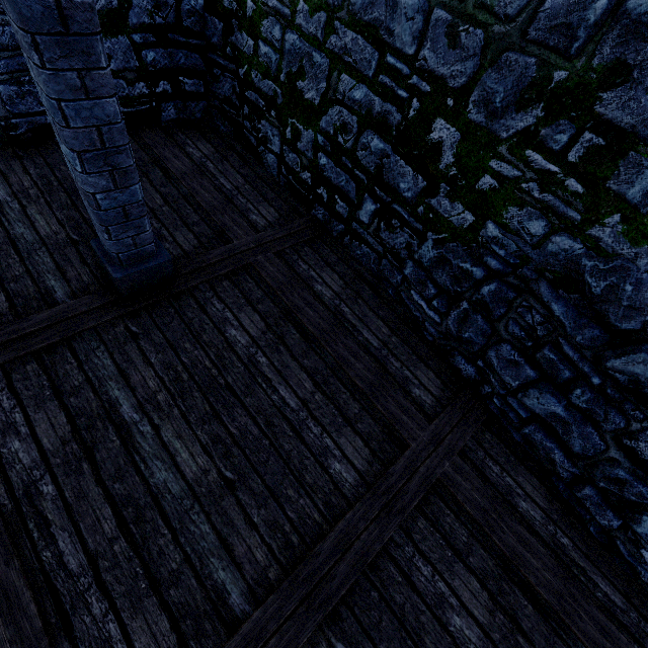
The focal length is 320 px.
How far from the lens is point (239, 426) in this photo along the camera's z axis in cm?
281

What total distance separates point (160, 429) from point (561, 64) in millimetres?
3884

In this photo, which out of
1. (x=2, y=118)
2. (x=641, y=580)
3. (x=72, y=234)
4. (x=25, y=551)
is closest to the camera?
(x=25, y=551)

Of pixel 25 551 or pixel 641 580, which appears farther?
pixel 641 580

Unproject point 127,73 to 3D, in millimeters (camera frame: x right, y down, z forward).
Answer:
(-2571, -3272, 4230)

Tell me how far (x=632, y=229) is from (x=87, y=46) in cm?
353

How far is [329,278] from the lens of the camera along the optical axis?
13.2 feet

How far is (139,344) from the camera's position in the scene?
3.02m

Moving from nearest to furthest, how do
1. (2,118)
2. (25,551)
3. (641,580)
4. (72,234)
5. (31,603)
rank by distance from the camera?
(31,603), (25,551), (641,580), (72,234), (2,118)

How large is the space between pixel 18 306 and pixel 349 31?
396cm

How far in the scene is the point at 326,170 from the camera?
4.04 metres

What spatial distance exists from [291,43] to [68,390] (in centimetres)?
415

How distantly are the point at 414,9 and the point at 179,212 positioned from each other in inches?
123

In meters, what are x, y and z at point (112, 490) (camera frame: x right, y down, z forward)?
(-1.54, 1.22, 2.37)

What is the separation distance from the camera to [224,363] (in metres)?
3.10

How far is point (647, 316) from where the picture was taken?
7.57 ft

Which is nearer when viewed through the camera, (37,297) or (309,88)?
(37,297)

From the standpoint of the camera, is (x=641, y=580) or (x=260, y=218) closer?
(x=641, y=580)

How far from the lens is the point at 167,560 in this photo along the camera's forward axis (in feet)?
7.29

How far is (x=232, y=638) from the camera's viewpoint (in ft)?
6.77

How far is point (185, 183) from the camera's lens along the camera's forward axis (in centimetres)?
431

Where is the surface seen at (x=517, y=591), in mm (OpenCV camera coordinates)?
(1563, 2158, 2611)

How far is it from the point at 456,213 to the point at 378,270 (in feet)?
4.21
